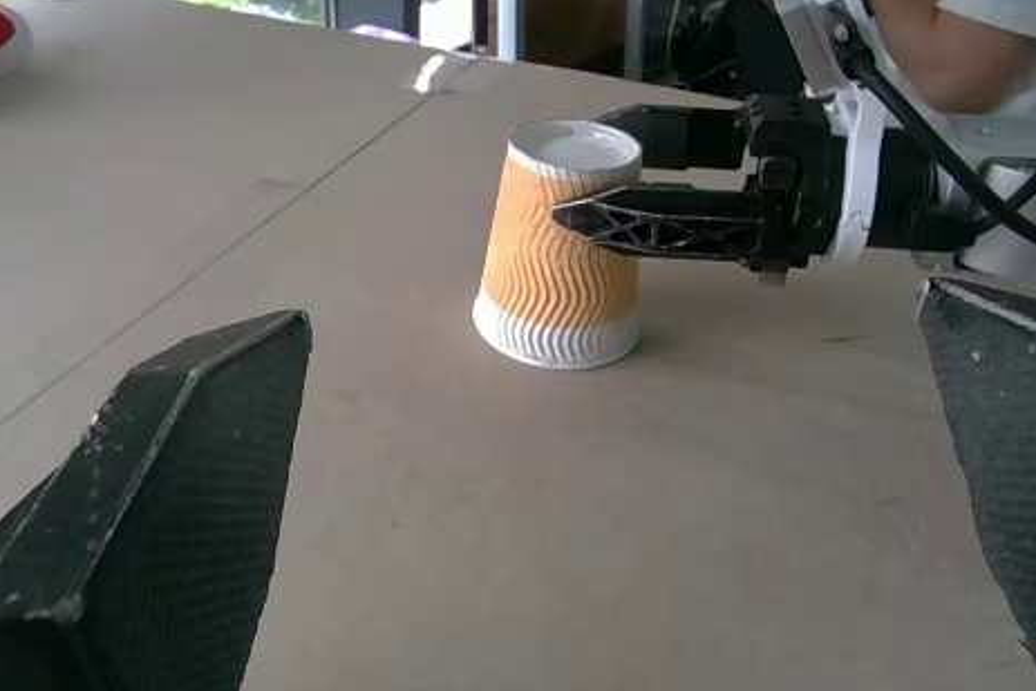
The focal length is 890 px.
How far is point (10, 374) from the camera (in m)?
0.343
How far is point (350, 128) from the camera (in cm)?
57.9
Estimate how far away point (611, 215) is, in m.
0.333
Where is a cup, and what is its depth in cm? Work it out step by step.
Location: (558, 294)
Edge pixels: (555, 367), (558, 121)
Size in pixels = sqrt((558 - 555)**2 + (367 - 121)**2) = 246 px
Real size ~ 10.2 cm
Distance = focal length * real size / size in pixels = 890 * 10.2 / 246 = 36.9 cm
